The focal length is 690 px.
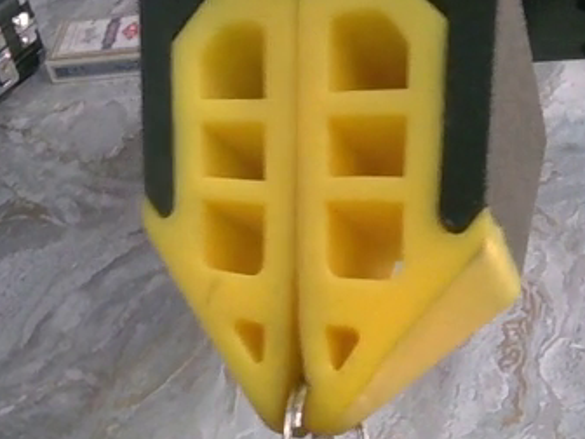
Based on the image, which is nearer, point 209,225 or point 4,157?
point 209,225

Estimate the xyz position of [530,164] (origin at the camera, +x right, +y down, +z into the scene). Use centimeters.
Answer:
(3.4, -0.8, 9.9)

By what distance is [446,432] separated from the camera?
266 millimetres

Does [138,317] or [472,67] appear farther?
[138,317]

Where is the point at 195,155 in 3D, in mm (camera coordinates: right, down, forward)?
(-14, -9, 97)

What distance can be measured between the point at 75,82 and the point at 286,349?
0.424m

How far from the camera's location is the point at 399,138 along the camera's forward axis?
0.088 metres

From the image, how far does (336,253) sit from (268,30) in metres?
0.031

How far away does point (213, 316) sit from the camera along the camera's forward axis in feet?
0.319

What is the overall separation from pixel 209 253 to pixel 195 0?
3.6cm

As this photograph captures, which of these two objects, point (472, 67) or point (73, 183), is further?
point (73, 183)

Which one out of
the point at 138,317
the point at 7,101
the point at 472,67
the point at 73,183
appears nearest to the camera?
the point at 472,67

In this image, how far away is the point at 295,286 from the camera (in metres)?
0.093

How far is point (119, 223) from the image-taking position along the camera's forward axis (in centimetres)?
36.7

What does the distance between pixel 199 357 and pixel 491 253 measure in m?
0.235

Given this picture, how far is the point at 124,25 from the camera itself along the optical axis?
492 mm

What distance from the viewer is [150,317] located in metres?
0.319

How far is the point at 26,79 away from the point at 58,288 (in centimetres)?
21.0

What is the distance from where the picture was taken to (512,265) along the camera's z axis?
0.089m

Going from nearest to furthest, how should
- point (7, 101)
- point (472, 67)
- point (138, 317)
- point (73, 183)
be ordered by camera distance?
point (472, 67), point (138, 317), point (73, 183), point (7, 101)

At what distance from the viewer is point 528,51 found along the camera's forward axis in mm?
93

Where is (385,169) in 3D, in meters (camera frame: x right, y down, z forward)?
(0.013, -0.007, 0.094)

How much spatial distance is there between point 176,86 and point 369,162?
0.030m
